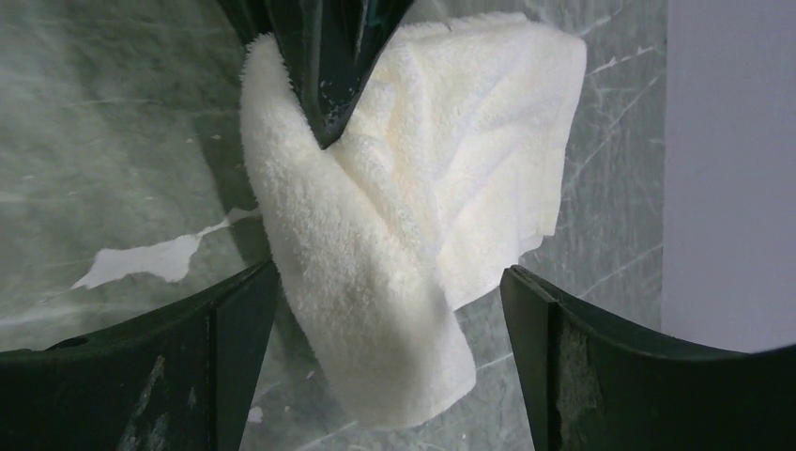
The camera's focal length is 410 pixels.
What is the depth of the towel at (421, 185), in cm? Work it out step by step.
Real size ≈ 17.1 cm
Opposite edges: (406, 25), (444, 409)
Apparent size = sqrt((444 - 406)^2 + (409 - 25)^2) = 386 px
Depth = focal length * real size / apparent size = 410 * 17.1 / 386 = 18.2 cm
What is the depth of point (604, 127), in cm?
39.4
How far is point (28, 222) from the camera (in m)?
0.12
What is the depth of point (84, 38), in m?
0.12
